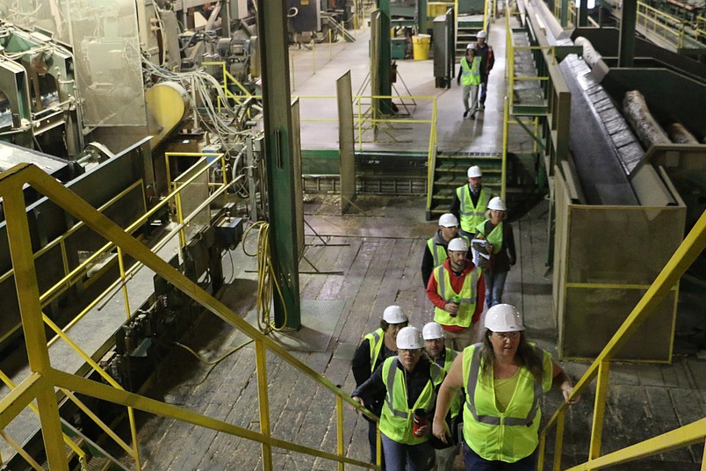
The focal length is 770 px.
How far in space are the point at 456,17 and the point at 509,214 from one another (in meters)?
9.65

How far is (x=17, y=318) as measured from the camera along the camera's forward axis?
7394 millimetres

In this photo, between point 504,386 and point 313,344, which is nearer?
point 504,386

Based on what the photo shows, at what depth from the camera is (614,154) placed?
1061 centimetres

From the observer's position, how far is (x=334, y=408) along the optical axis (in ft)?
25.2

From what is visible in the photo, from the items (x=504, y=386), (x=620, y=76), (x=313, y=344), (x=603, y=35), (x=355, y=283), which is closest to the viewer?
(x=504, y=386)

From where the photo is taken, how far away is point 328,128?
618 inches

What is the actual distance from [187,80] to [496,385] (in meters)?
10.1

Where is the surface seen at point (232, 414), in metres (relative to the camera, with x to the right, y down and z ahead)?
(-1.19, 1.75, 7.55)

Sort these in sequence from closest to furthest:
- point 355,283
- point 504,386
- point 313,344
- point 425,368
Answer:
point 504,386 < point 425,368 < point 313,344 < point 355,283

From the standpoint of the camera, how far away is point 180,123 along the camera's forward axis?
13.3 meters

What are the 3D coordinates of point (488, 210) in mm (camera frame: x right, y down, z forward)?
(1425, -268, 8269)

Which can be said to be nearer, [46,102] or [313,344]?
[313,344]

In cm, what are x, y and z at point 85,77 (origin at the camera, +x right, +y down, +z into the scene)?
(-406, -239, 1134)

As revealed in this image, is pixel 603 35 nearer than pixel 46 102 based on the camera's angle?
No

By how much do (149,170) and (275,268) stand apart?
9.28 ft

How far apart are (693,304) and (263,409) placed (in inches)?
290

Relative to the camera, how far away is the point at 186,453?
6.94m

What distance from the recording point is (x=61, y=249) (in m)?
8.18

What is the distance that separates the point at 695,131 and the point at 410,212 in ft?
15.1

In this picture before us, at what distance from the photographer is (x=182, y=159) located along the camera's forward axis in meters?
13.9

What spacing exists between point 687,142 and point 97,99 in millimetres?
8404

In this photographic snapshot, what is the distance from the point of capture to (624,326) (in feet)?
10.7
